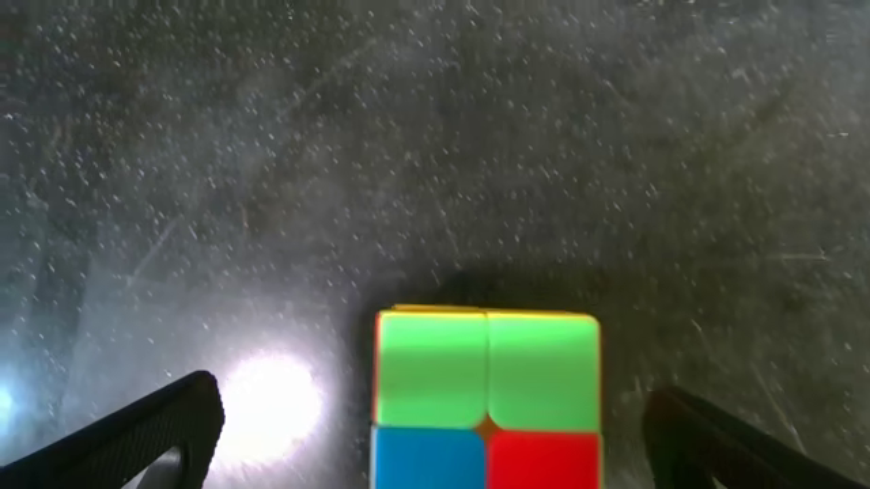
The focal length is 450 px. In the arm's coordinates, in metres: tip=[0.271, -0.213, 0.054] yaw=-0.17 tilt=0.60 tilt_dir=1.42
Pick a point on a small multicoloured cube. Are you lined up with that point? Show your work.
Small multicoloured cube: pixel (485, 395)
Spot straight below the gripper: (434, 385)
Error right in the picture ≈ 0.011 m
Error up in the picture ≈ -0.001 m
Picture right, in the arm's axes = (cos(yaw), sin(yaw)) = (cos(-0.17), sin(-0.17)) = (0.986, -0.169)
Picture up, in the arm's axes = (-sin(yaw), cos(yaw)) = (0.169, 0.986)
Move = error right × picture right + error up × picture up = 0.011 × (0.986, -0.169) + (-0.001) × (0.169, 0.986) = (0.011, -0.003) m
Target = tip + move = (0.271, -0.213) + (0.011, -0.003) = (0.282, -0.216) m
Length of the move = √(0.011² + (-0.003)²) = 0.011 m
Lined up (within 0.02 m)? 0.011 < 0.02, so yes
